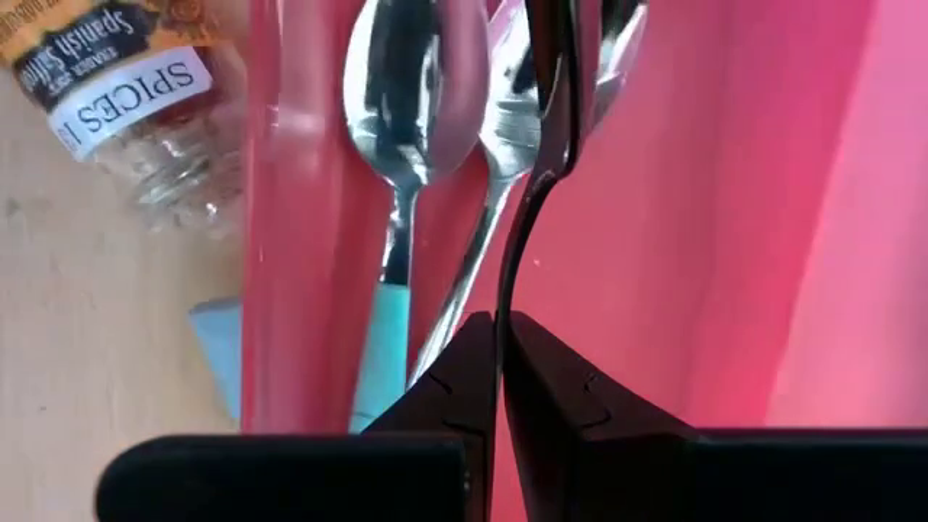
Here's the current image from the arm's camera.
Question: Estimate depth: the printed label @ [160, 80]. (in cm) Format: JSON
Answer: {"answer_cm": 9.1}

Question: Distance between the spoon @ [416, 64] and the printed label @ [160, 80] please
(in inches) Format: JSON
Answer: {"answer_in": 2.2}

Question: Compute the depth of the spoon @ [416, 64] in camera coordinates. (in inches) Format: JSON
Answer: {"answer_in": 4.7}

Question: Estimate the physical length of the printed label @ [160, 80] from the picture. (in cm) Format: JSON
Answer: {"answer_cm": 3.0}

